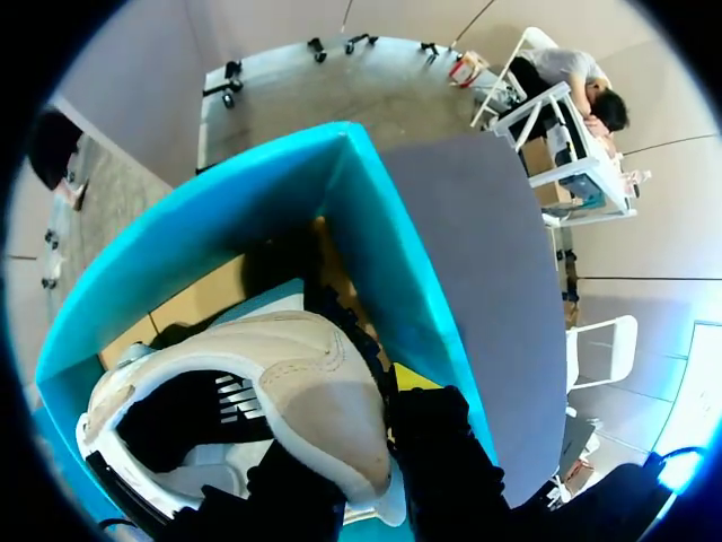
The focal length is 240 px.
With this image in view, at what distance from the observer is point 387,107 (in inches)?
40.92

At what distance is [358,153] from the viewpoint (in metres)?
0.08

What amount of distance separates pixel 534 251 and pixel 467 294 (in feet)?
0.49

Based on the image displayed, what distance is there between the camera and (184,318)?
6.70 inches

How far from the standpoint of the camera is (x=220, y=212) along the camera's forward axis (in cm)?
9.2

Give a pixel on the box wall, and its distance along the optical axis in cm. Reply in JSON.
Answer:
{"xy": [384, 250], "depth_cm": 10.6}

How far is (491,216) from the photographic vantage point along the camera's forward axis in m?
0.27

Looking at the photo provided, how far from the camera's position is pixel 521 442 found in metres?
0.32

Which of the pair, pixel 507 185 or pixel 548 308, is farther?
pixel 548 308

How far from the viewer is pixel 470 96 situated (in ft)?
4.01

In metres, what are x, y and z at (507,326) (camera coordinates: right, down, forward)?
(0.178, 0.066, 0.284)

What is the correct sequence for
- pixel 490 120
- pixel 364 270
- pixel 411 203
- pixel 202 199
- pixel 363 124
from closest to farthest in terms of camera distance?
1. pixel 202 199
2. pixel 364 270
3. pixel 411 203
4. pixel 363 124
5. pixel 490 120

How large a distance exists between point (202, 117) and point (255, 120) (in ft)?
1.08

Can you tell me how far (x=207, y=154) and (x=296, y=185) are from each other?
114.9cm

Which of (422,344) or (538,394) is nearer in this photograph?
(422,344)

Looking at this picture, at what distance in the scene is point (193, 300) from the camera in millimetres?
174

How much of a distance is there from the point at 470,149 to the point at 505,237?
0.13 metres

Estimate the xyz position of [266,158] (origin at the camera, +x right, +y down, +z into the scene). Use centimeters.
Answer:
(-4.1, -4.4, 7.4)
